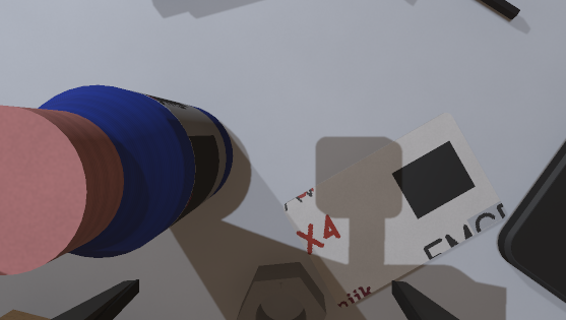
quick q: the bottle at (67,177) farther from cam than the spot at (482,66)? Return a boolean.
False

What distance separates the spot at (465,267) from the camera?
~15.6 cm

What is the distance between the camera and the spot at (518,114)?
~15.0 cm

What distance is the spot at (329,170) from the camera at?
~15.6 cm

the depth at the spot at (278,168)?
~15.7 cm

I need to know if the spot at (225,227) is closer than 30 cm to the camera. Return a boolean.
True

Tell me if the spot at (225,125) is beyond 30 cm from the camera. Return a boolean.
False

